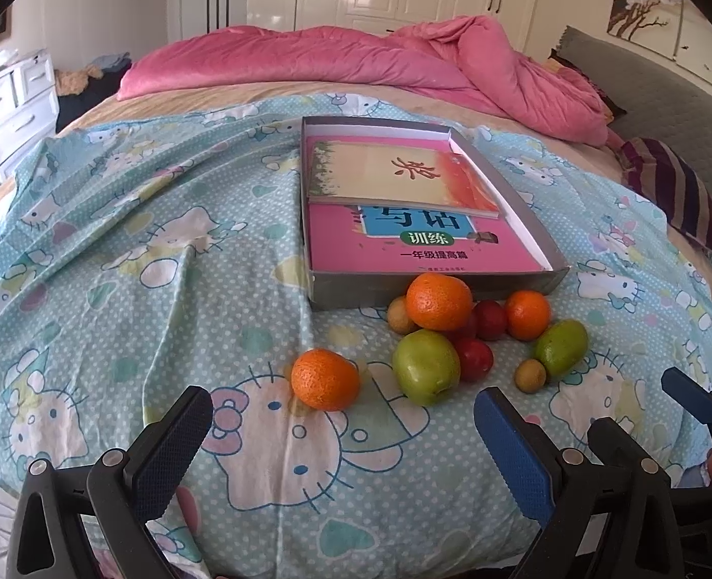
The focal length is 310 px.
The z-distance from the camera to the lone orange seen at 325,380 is 15.6 centimetres.
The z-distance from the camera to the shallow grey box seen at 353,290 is 21.4 centimetres.
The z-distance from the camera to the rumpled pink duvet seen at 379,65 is 63.7 centimetres.
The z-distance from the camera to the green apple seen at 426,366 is 16.5 centimetres.
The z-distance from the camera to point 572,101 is 54.0 centimetres.
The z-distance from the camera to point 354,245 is 26.3 centimetres.
